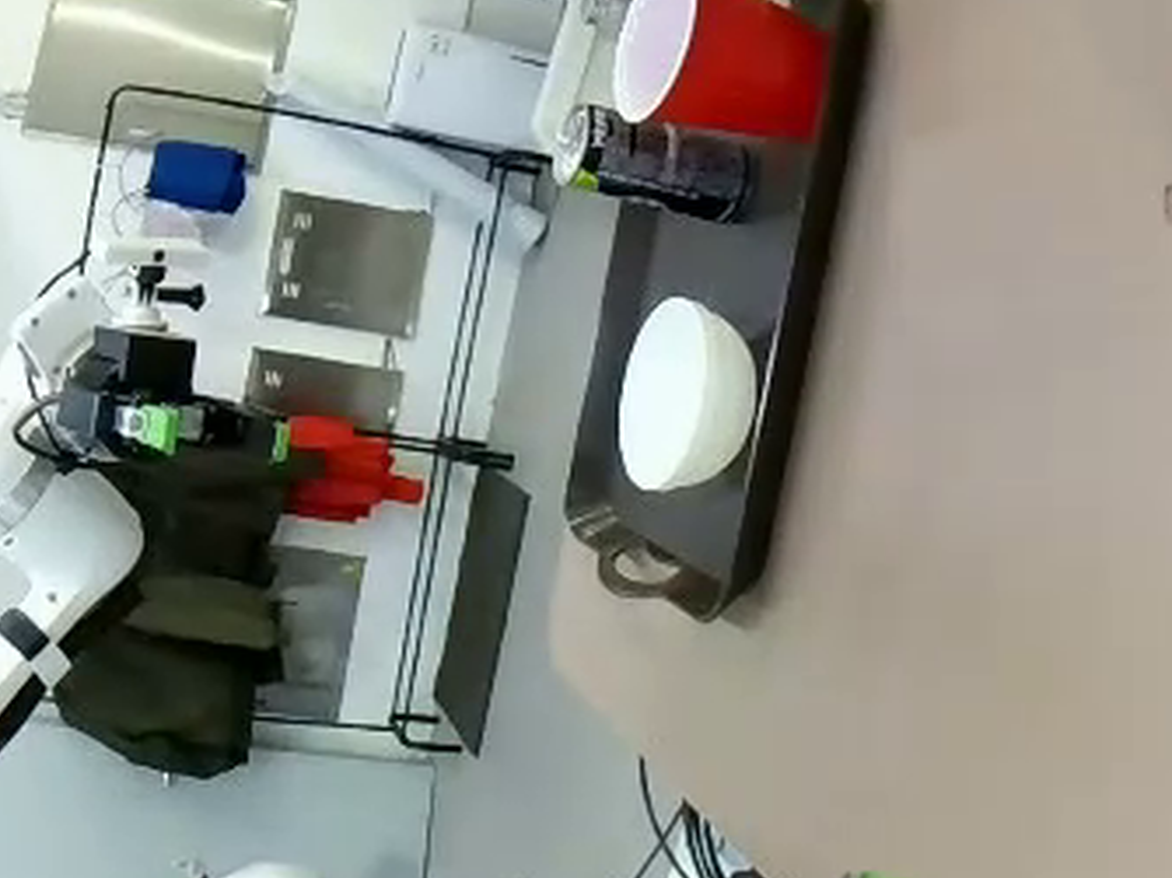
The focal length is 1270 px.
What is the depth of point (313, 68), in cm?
376.0
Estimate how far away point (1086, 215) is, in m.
0.466
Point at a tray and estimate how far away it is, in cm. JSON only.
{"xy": [690, 543], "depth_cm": 78.5}
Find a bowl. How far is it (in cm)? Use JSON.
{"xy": [690, 376], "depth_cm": 68.0}
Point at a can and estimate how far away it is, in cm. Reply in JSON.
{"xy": [659, 166], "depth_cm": 72.0}
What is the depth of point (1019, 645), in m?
0.484
